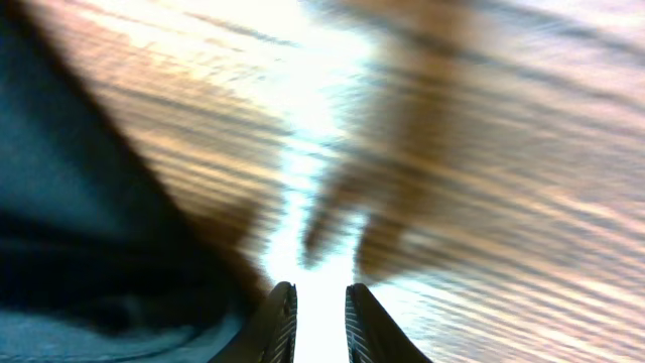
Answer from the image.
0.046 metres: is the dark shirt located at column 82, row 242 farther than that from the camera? yes
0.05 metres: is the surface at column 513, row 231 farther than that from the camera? yes
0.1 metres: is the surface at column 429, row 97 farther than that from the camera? no
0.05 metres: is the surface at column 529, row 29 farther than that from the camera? yes
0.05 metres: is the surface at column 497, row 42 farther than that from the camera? yes
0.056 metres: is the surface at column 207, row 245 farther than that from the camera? yes
